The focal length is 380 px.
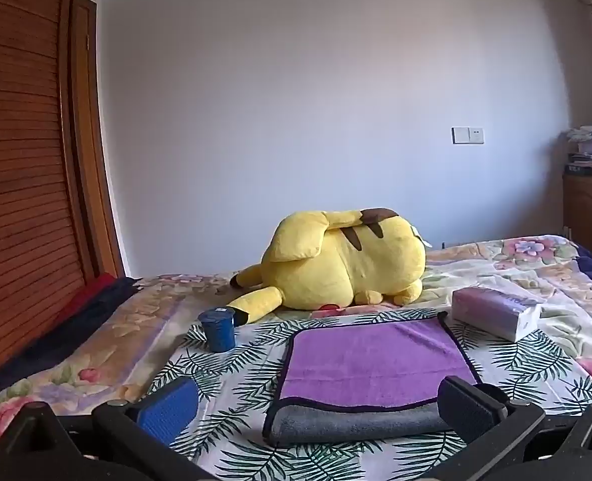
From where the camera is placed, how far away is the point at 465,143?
1.749 meters

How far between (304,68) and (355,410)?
5.683 feet

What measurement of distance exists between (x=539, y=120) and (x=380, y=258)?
1575 mm

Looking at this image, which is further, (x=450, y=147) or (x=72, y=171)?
(x=450, y=147)

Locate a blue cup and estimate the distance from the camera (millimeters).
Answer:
[217,329], 645 millimeters

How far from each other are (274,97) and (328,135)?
0.339 metres

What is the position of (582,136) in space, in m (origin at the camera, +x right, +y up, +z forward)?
(1.460, 0.609, 1.462)

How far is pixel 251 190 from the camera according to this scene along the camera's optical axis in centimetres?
191.6

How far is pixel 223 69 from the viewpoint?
1.802 meters

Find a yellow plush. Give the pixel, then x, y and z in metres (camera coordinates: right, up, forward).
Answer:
(342,261), at (0.106, -0.049, 0.854)

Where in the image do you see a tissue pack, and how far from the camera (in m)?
(497, 311), 0.573 m

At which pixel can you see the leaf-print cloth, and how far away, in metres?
(226,382), 0.551 metres

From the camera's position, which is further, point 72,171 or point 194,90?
point 194,90

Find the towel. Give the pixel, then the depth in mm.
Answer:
(377, 362), 551 mm

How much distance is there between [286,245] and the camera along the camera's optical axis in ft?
2.701

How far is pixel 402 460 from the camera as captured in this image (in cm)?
34.1

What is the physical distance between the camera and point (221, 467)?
35.9cm

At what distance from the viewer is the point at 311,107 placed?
180.2 cm

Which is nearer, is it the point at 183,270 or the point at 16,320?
the point at 16,320

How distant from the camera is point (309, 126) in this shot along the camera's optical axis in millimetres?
1824

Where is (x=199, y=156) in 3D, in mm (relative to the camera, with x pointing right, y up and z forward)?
(-511, 454, 1907)

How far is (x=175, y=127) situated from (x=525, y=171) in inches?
74.65
